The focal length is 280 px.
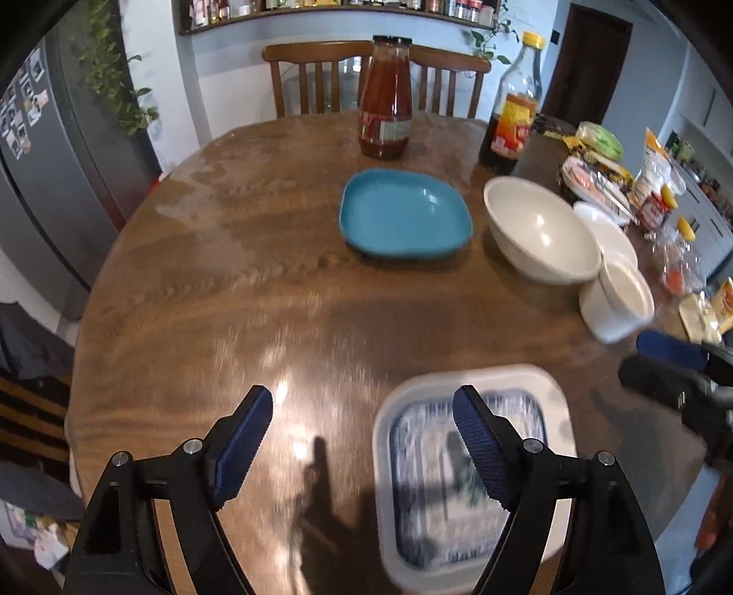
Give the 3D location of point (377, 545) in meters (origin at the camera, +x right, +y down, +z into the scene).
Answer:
(0.009, 0.151, 0.138)

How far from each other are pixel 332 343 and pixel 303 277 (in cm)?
7.0

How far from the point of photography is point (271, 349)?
20.8cm

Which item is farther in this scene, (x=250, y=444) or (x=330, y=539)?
(x=330, y=539)

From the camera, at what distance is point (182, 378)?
190 millimetres

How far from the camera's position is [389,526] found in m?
0.140

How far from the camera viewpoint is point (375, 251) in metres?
0.240

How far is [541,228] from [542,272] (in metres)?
0.107

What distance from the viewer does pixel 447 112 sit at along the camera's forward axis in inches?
38.96

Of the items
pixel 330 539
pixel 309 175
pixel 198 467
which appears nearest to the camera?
pixel 198 467

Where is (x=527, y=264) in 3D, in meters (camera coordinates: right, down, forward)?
(0.141, -0.042, 0.213)

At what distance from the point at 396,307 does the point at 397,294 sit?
1.4cm

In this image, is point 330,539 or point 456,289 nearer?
point 330,539

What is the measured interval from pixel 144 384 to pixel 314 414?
153 millimetres

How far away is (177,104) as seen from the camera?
72.6 centimetres

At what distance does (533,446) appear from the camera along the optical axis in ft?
0.230

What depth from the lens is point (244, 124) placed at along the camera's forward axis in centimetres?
104.6

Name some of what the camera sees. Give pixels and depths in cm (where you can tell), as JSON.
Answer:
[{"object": "white cup-like bowl", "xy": [619, 302]}, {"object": "round wooden table", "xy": [229, 275], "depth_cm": 24.3}, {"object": "large white bowl", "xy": [541, 229], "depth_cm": 27.4}, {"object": "red sauce jar", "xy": [385, 96], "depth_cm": 27.9}, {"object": "blue square plate", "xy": [406, 213], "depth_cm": 28.8}, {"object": "dark vinegar bottle", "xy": [513, 105], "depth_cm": 26.5}]
